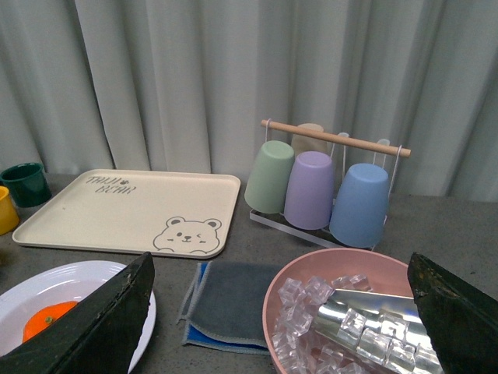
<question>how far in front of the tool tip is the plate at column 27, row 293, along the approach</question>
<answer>About 8.2 in.</answer>
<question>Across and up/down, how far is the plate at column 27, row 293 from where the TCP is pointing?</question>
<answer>11.9 in to the left and 9.9 in down.</answer>
